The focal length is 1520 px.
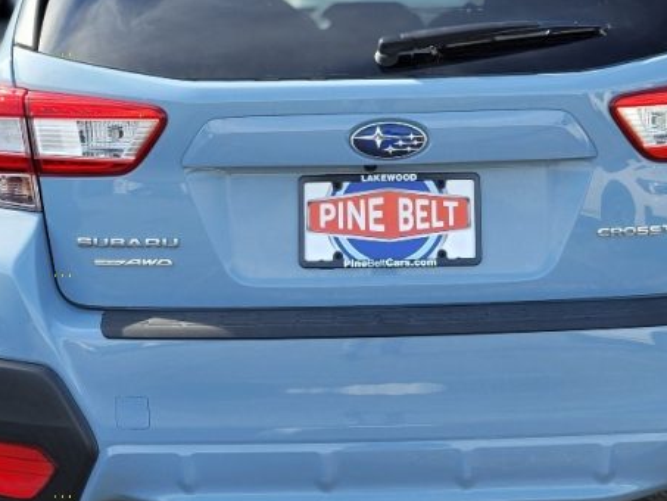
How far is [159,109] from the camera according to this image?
9.77 feet

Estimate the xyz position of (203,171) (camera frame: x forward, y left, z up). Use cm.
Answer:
(299, 26, 16)

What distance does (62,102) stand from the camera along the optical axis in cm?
302

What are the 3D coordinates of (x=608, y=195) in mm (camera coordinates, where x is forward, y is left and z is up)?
(3010, -547, 110)

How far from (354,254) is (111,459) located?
0.63m

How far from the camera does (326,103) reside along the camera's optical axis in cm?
295

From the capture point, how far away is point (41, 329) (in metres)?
3.03

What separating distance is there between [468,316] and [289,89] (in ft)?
1.87

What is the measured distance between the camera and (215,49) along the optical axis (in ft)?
10.1

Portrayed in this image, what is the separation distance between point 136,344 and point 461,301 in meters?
0.65

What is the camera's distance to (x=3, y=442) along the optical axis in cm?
311

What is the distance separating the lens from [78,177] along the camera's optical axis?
9.92 feet

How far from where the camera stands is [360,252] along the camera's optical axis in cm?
301

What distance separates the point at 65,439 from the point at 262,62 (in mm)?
850

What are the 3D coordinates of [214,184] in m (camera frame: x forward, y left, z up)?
(2.99, 0.23, 0.13)

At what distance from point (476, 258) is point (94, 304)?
0.77m

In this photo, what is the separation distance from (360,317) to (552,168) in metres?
0.48

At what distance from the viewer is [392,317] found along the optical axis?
9.83 feet
